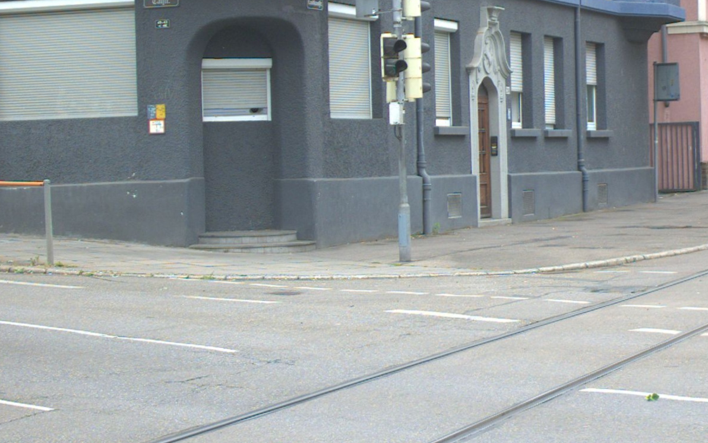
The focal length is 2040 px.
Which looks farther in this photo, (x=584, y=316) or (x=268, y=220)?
(x=268, y=220)

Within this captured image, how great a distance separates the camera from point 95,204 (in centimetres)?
2893

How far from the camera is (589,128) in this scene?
4022 cm

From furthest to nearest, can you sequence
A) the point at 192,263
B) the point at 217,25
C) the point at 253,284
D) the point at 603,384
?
the point at 217,25, the point at 192,263, the point at 253,284, the point at 603,384

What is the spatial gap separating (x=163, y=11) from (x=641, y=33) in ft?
58.2

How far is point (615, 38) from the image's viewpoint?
42.1m

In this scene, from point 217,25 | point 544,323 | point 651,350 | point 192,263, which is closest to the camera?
point 651,350

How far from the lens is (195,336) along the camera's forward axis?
1625cm

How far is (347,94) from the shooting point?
30018 mm

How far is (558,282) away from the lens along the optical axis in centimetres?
2307

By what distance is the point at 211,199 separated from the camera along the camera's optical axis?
28.5 metres

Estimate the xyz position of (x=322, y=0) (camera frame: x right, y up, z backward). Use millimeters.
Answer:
(-446, 3114, -28879)

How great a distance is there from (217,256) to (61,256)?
2080mm

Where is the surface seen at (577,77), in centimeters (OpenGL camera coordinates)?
(441, 282, -4001)

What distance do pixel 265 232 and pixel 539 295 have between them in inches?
331

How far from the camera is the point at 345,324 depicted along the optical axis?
17.5 metres

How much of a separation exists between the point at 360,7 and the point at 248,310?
39.2 feet

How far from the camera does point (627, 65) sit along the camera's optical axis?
42.8 meters

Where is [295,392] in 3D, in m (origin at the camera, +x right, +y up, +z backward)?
(-0.37, -1.07, -12.93)

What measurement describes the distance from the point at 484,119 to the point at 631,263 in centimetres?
874

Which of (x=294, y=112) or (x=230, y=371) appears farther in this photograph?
(x=294, y=112)

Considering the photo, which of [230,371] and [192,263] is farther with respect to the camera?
[192,263]

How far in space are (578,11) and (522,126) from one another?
4.12 metres
